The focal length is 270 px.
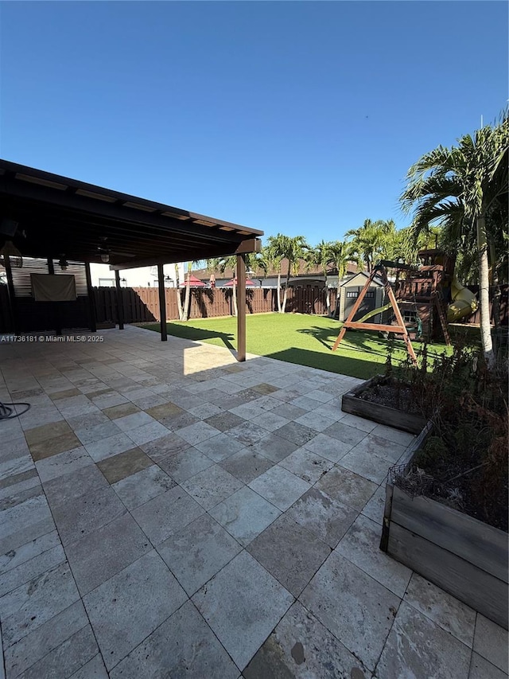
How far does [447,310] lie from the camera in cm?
897

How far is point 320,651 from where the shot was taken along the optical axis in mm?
1198

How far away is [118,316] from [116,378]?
24.1 ft

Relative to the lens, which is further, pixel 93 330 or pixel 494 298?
pixel 93 330

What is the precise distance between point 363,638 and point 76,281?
1201 centimetres

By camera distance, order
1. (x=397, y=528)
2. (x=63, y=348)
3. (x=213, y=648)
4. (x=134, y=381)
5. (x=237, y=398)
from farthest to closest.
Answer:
(x=63, y=348)
(x=134, y=381)
(x=237, y=398)
(x=397, y=528)
(x=213, y=648)

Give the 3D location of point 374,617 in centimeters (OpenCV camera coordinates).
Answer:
(58, 134, 133)

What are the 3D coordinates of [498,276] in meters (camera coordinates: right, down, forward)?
(4.34, -1.12, 4.88)

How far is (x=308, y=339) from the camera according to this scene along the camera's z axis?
8914 millimetres

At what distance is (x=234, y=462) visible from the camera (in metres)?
2.56

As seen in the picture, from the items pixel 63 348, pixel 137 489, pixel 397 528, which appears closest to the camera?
pixel 397 528

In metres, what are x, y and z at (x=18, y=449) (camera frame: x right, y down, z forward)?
(-2.38, 1.11, 2.77)

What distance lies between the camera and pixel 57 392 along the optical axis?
436cm

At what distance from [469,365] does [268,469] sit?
2.53 metres

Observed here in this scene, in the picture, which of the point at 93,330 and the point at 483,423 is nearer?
the point at 483,423

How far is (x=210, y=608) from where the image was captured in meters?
1.35

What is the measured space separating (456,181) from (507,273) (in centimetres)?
182

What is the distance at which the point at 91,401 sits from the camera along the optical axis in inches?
157

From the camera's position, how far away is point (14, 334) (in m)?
9.33

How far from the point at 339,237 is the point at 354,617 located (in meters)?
15.8

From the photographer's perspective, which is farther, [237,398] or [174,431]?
[237,398]

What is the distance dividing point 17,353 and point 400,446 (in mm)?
8743

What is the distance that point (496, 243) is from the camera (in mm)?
4664
